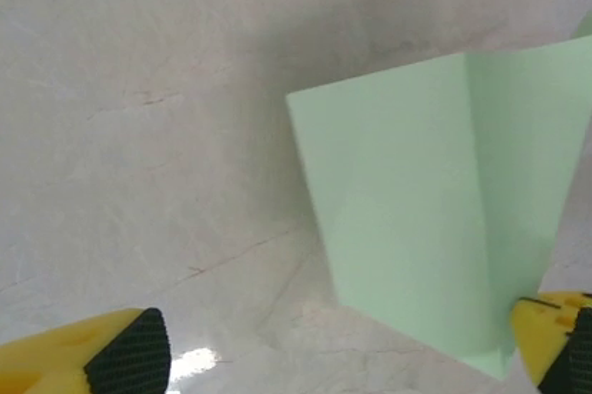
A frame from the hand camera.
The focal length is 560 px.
**Is the thin pale green paper sheet at (x=439, y=162) leftward or rightward of the gripper?**
right

**How far away along the pointing direction is the thin pale green paper sheet at (x=439, y=162) from the gripper fingertips, in centimetres?**
16.5

